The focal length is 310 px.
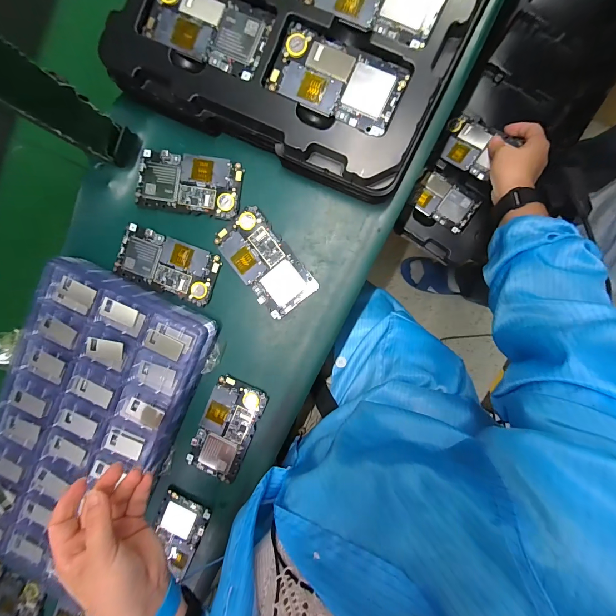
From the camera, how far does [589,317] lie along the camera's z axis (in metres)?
0.280

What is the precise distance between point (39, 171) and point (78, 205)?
10.8cm

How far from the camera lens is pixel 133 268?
14.93 inches

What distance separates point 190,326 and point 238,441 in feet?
0.508

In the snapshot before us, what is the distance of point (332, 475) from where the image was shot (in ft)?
0.817

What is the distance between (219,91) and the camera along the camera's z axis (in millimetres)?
307

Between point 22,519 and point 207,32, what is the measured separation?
1.975 ft

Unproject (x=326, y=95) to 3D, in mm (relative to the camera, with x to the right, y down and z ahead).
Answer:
(18, -206, 299)

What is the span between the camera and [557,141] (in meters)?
0.469

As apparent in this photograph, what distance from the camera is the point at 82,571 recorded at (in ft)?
0.820

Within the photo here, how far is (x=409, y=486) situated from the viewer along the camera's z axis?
21.0 centimetres

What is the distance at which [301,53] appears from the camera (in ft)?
0.985

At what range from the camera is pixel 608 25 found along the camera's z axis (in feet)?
1.469

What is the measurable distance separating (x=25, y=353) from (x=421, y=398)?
0.485 metres

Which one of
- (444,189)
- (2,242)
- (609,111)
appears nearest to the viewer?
(2,242)

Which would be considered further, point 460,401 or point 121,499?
point 460,401

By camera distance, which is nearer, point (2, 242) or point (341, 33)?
point (341, 33)

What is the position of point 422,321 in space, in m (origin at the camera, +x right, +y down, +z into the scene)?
(0.406, 0.046, 1.097)

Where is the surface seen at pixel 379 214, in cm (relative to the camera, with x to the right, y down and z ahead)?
(8.1, -10.4, 34.6)

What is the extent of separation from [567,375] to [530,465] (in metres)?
0.093

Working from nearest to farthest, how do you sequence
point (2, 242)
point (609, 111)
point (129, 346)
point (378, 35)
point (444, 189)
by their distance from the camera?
point (378, 35)
point (129, 346)
point (2, 242)
point (444, 189)
point (609, 111)

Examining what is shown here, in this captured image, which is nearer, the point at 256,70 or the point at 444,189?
the point at 256,70

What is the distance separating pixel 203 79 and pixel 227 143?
0.064m
